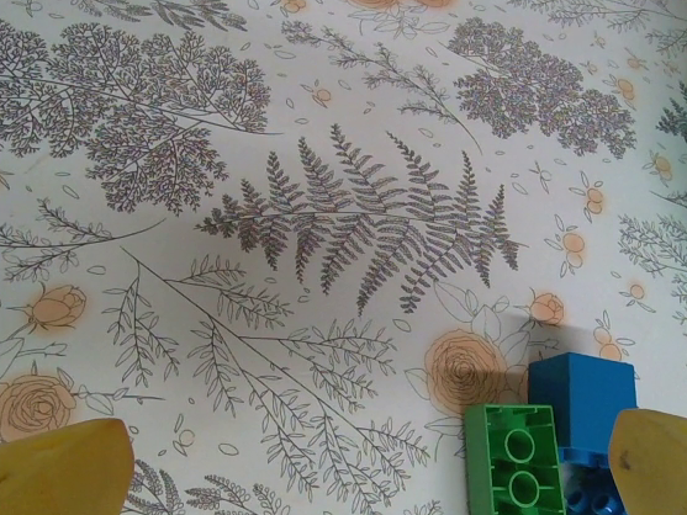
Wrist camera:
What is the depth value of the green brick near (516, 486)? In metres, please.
0.190m
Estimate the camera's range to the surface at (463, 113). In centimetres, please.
27.4cm
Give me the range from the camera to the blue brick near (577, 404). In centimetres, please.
18.8cm
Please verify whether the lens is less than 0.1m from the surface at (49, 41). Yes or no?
No
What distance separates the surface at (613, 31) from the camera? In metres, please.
0.328m
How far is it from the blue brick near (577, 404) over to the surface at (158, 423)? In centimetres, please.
16.6cm
